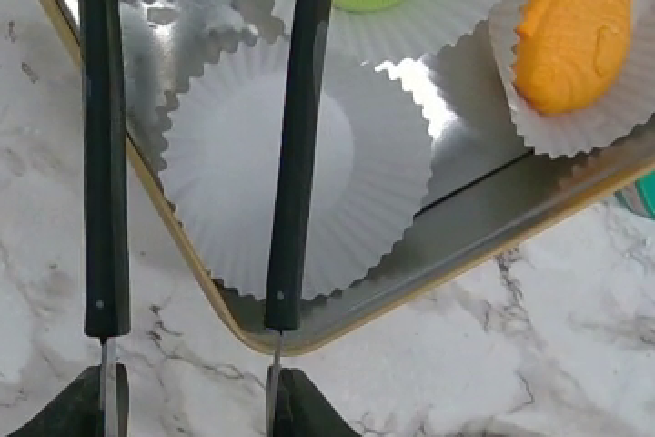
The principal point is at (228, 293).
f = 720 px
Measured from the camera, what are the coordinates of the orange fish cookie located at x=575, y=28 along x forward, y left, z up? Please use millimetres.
(215, -106, 80)

